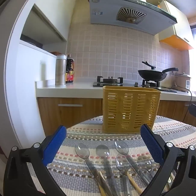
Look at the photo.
How much distance lies between the spot at pixel [41, 53] and the yellow slotted utensil basket at [130, 109], point to point, in cm? A rough figure will do. Answer: 61 centimeters
I'm wondering how far the striped table mat at [178, 129] is from the spot at pixel [32, 91]. (in cm) A rough figure will do. Answer: 74 centimeters
what is distance of the yellow slotted utensil basket at [130, 109] to the camera
(in cm) A rough figure will do. Answer: 26 centimeters
Quick check: how far is the spot at pixel [105, 41] from the spot at pixel [117, 143], in cm? A rough figure will do. Answer: 107 centimeters
Can you tell me which is farther away, the striped table mat at [178, 129] or the spot at pixel [51, 91]? Answer: the spot at pixel [51, 91]
Work out how far the spot at pixel [117, 143] is from the camera's viewpoint. (in cm) A rough figure will do. Answer: 24 centimeters
The spot at pixel [105, 41] — depth, in cm? A rough figure will do. Answer: 95 centimeters
What is the distance between the camera and the spot at pixel [41, 53], in cm? A rough figure will do. Answer: 47 centimeters
